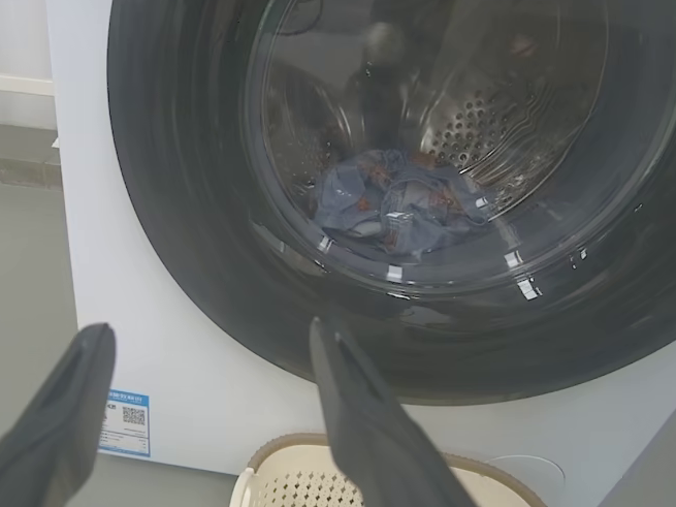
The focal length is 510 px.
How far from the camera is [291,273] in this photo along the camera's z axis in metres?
0.428

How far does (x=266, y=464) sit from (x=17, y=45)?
1091 millimetres

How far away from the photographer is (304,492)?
537 mm

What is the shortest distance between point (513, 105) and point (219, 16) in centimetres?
23.3

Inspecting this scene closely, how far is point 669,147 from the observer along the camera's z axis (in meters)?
0.394

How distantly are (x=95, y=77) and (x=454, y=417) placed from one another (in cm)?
46.0

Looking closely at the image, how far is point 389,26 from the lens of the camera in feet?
1.280

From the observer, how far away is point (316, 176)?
0.458m

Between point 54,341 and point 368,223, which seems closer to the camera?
point 368,223

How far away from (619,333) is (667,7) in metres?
0.224

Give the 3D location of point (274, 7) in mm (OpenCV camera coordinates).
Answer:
(-45, -175, 364)

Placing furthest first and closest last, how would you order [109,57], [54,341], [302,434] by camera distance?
[54,341], [302,434], [109,57]

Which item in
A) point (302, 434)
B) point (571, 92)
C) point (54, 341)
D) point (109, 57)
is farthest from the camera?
point (54, 341)

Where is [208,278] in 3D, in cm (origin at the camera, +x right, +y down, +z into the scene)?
(-10.7, 2.1, 41.1)

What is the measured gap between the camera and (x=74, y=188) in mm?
406

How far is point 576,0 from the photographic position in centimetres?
37.1

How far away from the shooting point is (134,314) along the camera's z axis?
18.56 inches

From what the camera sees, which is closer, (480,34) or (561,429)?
(480,34)

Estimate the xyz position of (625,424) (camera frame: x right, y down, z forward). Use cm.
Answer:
(27.7, 16.9, 54.5)

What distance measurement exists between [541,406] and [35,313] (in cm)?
75.2

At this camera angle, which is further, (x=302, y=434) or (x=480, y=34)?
(x=302, y=434)

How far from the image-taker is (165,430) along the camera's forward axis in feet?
1.794

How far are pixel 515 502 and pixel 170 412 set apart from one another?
1.175 feet
